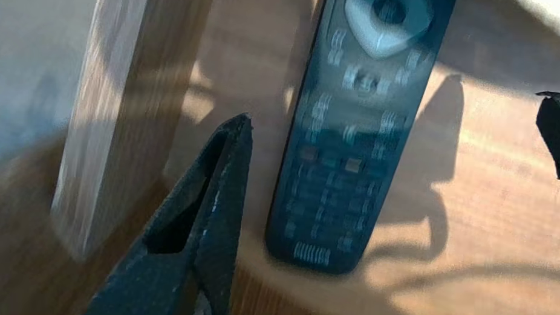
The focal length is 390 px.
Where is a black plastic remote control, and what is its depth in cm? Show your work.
Location: (387, 9)
Edges: (306, 73), (418, 105)
Span in pixels = sqrt((418 - 306)**2 + (105 - 73)**2) = 116 px
True span ~ 4.7 cm
Distance from the camera = focal length * true span / span in pixels = 390 * 4.7 / 116 = 15.8 cm
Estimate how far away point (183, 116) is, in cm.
18.8
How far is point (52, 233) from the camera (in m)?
0.126
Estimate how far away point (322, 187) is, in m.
0.168
